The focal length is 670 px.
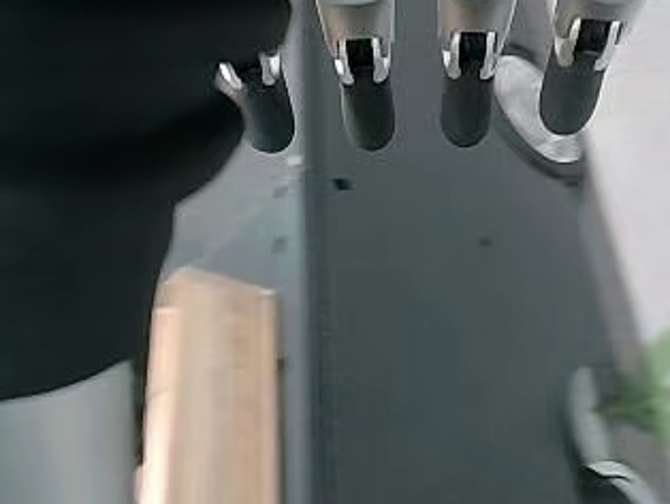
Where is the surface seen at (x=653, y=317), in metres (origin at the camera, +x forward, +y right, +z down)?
(0.725, 0.354, 0.072)

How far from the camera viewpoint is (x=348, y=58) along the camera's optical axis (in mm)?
172

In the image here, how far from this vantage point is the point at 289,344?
1.528ft

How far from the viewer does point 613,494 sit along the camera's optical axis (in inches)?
24.56

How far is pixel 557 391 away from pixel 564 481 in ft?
0.30

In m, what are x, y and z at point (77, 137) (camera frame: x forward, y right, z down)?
(0.056, -0.020, -0.009)

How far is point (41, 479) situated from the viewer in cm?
7.2

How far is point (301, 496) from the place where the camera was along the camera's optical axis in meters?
0.41

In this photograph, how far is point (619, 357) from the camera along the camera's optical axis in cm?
74.8

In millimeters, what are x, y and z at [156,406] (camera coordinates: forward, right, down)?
(388, -102, 89)

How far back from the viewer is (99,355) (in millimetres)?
68

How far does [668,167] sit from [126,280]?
82.6 cm

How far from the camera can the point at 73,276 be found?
6.1cm

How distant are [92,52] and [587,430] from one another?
67.9cm

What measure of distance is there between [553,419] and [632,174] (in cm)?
36.0

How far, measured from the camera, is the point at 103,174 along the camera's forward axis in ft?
0.19
